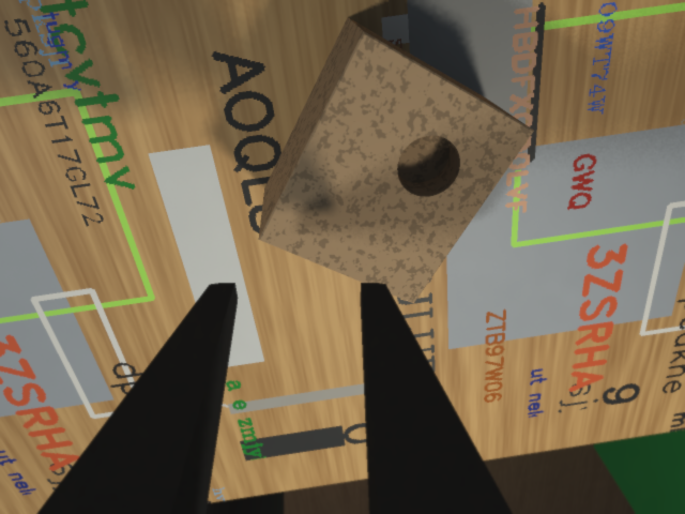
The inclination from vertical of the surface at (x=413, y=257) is 90 degrees.
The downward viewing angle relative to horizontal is 60 degrees.
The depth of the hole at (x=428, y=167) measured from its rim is 1.3 cm.
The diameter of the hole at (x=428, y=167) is 2.0 cm.
